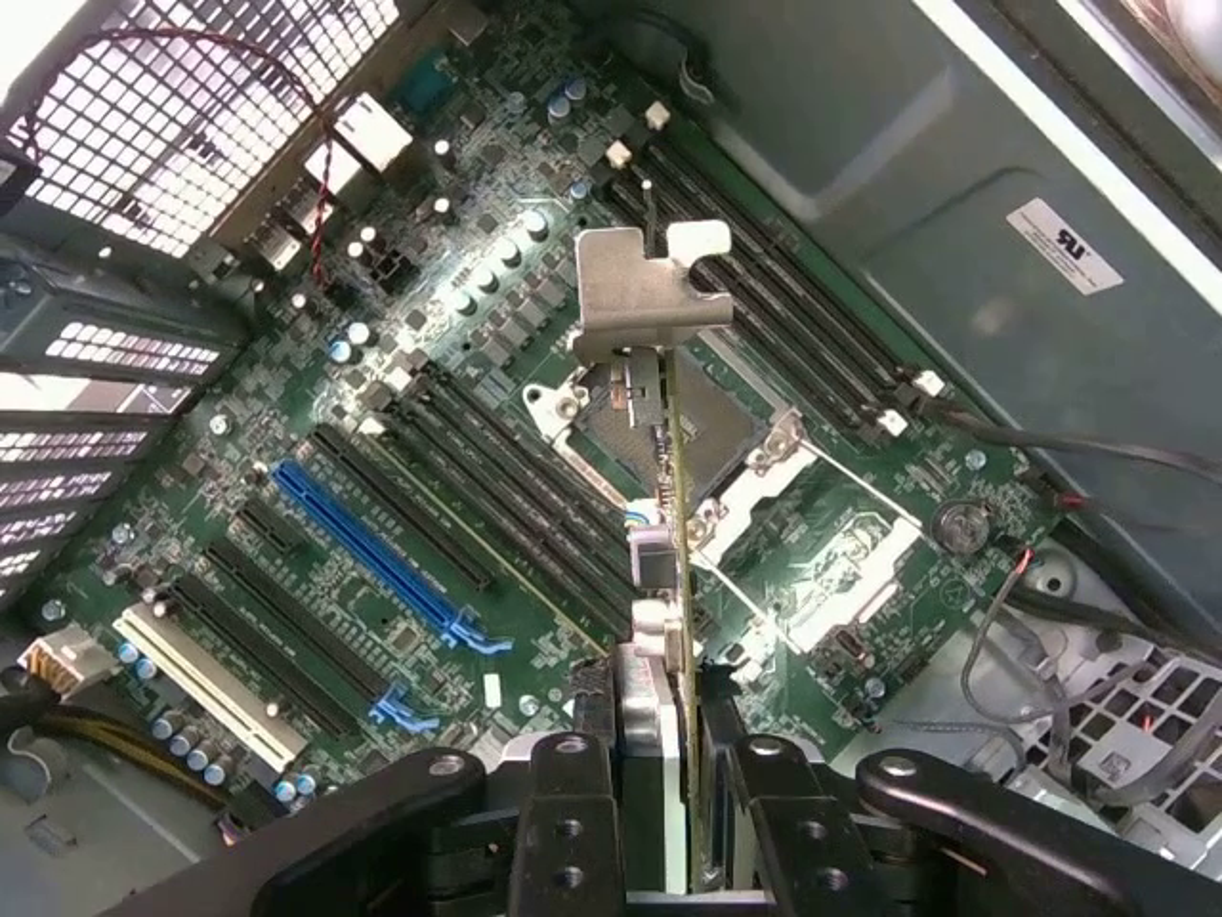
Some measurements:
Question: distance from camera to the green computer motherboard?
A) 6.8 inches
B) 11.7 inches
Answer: B

